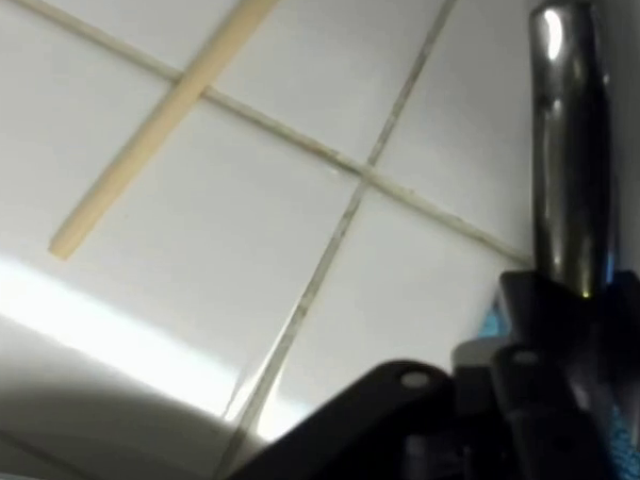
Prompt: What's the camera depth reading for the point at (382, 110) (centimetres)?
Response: 16.9 cm

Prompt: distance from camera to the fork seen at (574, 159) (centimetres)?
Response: 15.2 cm

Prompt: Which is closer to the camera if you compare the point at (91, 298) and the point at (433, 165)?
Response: the point at (433, 165)

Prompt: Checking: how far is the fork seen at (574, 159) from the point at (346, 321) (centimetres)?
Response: 6.7 cm

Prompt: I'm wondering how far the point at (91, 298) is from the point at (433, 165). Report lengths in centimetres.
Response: 9.2 cm

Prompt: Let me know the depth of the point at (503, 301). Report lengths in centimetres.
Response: 15.3 cm

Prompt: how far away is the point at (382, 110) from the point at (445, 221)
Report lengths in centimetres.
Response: 2.9 cm

